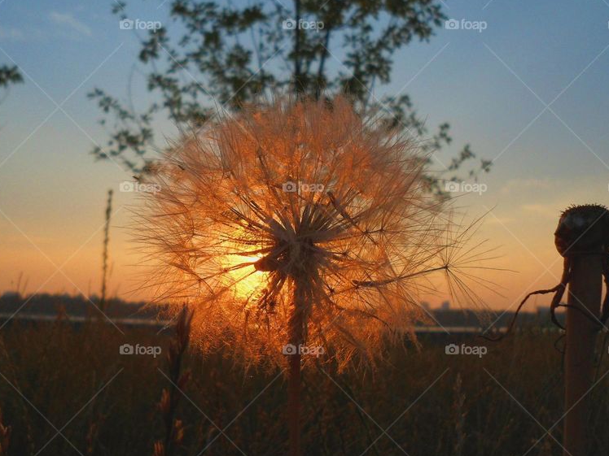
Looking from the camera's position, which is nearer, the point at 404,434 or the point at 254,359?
the point at 254,359

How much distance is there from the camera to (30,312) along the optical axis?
17.8 ft

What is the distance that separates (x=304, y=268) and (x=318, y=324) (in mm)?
197

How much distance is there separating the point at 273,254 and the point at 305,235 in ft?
0.43

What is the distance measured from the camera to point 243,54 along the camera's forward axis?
10.4 meters

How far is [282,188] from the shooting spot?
87.2 inches

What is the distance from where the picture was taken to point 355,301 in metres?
2.23

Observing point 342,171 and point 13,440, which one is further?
point 13,440

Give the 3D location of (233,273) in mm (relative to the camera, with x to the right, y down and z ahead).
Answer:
(-272, 174, 2323)

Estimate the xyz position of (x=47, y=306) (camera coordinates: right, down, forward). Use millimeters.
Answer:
(-2769, 842, 6494)

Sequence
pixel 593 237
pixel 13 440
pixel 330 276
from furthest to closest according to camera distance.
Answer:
pixel 13 440 > pixel 330 276 > pixel 593 237

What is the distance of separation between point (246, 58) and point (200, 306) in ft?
28.6

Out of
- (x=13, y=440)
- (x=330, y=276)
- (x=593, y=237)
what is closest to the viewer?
(x=593, y=237)

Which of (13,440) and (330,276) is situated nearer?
(330,276)

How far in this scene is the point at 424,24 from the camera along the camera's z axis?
10.9 metres

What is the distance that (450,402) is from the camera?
14.1ft

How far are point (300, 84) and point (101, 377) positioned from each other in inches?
99.8

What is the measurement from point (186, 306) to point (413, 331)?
3.54ft

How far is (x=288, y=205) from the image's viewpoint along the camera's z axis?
7.26ft

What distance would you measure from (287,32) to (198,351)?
7272mm

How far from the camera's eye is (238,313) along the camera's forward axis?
2.24 m

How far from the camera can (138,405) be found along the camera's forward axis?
13.0 feet

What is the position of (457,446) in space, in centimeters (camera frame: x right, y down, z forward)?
(61, 87, 243)
